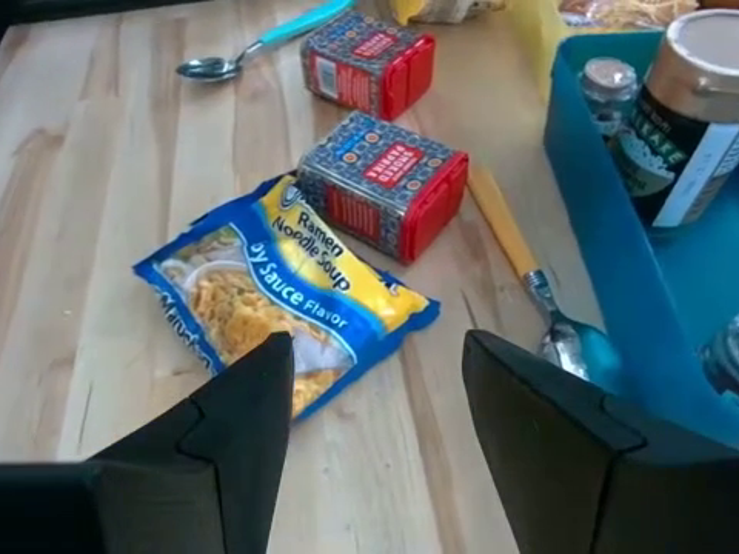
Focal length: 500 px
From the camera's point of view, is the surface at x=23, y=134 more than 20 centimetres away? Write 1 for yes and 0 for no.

1

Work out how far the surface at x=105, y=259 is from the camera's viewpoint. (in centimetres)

31.1 centimetres

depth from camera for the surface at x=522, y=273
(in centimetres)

29.4 centimetres

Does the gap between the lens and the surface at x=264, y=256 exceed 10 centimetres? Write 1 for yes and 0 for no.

1

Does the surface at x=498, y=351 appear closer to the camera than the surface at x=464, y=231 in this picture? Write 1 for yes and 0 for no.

1

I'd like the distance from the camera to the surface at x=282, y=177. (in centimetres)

30.4 centimetres

